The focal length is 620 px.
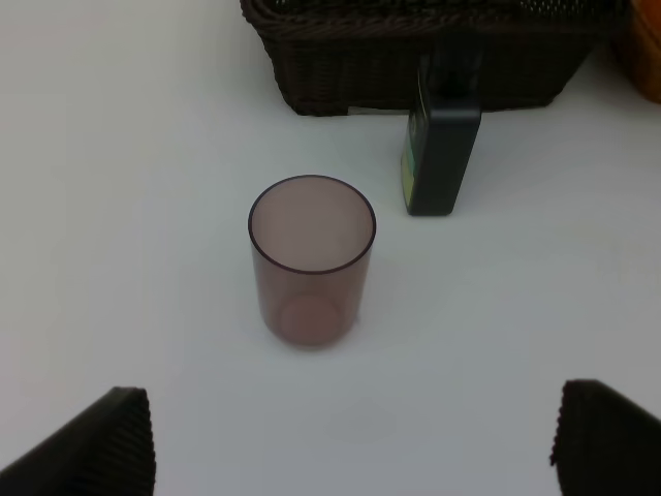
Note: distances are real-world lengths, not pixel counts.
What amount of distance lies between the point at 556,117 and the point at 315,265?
28.5 centimetres

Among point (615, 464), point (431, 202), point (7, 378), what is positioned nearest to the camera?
point (615, 464)

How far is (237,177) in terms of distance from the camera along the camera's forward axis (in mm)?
496

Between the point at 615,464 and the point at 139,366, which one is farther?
the point at 139,366

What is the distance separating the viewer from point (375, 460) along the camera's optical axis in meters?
0.361

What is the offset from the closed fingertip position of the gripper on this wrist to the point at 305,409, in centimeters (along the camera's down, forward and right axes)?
(6.6, 25.4, -2.2)

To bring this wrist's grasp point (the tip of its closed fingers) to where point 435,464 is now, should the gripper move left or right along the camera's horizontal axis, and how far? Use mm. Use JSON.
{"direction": "right", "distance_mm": 54}

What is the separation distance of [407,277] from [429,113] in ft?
0.385

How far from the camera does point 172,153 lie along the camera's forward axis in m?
0.510

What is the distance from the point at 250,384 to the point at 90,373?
98mm

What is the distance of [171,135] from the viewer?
0.523 metres

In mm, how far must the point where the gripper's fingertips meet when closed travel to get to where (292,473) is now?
251

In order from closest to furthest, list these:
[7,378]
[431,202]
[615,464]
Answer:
[615,464] < [7,378] < [431,202]

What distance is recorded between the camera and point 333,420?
14.76 inches

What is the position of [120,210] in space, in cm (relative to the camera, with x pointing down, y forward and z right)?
(-3.0, 46.9, -16.1)

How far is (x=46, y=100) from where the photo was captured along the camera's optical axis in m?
0.541

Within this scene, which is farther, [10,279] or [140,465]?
[10,279]

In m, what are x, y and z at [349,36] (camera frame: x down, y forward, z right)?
(-0.152, 0.449, 0.010)

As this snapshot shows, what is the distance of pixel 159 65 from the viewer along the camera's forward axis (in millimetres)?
580

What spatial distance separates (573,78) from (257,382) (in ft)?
1.384

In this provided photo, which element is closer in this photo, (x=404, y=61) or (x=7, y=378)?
(x=7, y=378)

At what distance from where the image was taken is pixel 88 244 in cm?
44.8

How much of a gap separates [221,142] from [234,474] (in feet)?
0.906

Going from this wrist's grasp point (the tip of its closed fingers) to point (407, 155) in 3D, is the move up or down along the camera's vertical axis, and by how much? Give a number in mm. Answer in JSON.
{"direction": "up", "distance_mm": 100}

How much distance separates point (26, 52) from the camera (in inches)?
22.95

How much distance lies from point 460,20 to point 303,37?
0.112m

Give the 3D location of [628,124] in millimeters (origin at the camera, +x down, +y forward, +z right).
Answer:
(-111, 558, 258)
